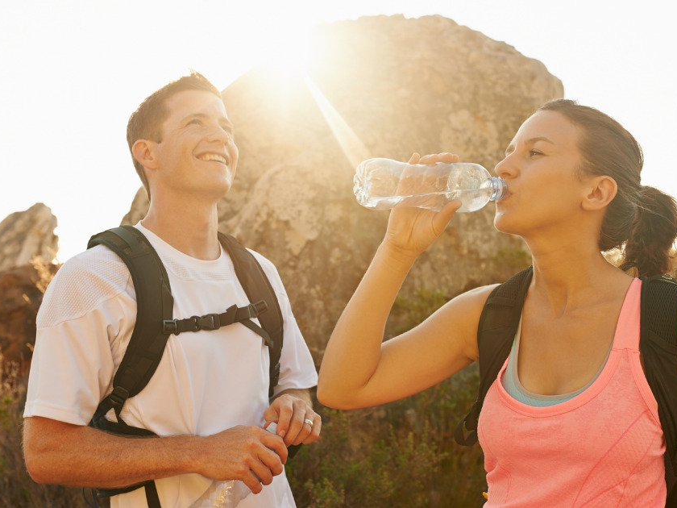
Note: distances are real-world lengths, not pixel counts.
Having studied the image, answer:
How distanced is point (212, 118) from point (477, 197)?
1083 millimetres

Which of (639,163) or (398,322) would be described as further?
(398,322)

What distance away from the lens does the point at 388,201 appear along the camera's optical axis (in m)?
2.38

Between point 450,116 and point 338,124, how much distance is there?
1.29 meters

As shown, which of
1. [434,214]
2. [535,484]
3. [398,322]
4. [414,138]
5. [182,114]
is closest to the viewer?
[535,484]

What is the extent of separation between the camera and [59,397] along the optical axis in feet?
5.62

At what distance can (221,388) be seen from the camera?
1964 mm

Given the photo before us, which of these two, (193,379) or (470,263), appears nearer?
(193,379)

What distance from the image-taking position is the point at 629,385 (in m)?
1.46

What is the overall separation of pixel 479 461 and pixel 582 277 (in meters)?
2.60

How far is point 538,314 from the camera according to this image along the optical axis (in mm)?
1788

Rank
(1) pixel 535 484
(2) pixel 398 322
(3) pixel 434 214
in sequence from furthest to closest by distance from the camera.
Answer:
(2) pixel 398 322 > (3) pixel 434 214 > (1) pixel 535 484

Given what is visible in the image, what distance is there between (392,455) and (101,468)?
2.73 meters

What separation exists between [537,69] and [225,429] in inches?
244

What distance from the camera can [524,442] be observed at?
4.93 feet

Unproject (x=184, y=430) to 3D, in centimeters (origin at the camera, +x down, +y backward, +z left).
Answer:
(55, -187, 47)

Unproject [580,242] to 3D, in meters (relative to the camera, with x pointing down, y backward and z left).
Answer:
(-0.04, -1.77, -0.74)

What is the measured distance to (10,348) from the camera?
8472 mm

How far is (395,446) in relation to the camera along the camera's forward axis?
157 inches

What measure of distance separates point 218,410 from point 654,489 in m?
1.29

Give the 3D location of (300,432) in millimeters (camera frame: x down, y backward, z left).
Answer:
(591, -1981, 124)

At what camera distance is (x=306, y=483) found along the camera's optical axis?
3569 mm

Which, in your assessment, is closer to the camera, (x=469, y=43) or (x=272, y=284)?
(x=272, y=284)
